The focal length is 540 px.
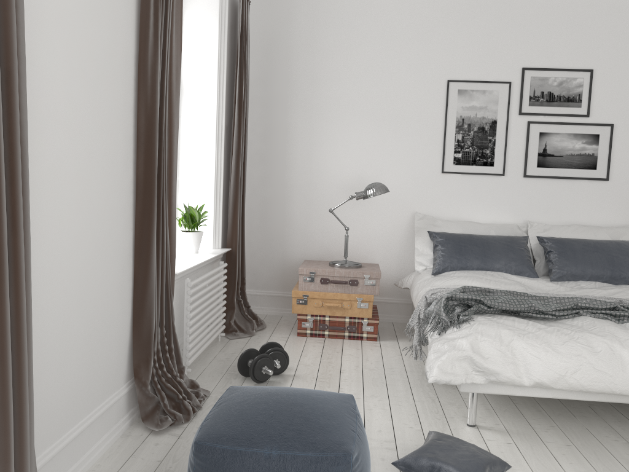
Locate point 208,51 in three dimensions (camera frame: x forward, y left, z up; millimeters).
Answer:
(4088, 795, 1380)

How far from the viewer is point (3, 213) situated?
1359 millimetres

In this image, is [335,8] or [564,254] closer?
[564,254]

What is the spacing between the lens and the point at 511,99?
4.75 m

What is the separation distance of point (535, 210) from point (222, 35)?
3028 millimetres

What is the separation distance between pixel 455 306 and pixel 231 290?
1.93 meters

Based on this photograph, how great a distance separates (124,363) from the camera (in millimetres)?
2569

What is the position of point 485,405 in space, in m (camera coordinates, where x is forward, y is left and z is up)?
(3.08, -0.97, -0.96)

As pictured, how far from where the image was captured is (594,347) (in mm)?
2638

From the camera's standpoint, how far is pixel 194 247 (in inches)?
154

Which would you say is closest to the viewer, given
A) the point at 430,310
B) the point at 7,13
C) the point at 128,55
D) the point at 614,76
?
the point at 7,13

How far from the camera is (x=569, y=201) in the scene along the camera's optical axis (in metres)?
4.78

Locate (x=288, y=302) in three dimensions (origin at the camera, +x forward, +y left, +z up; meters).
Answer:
(5.04, 0.24, -0.61)

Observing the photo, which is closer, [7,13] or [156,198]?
[7,13]

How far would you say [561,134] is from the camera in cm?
473

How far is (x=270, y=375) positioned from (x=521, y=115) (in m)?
3.16

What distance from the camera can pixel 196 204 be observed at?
419 centimetres

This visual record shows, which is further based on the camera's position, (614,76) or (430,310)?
(614,76)

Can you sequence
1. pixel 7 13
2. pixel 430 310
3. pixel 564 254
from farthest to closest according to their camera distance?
pixel 564 254 > pixel 430 310 > pixel 7 13

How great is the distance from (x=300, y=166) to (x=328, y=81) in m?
0.79

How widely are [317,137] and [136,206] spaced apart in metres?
2.59

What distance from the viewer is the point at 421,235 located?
4615 mm

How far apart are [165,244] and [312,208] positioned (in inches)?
90.6
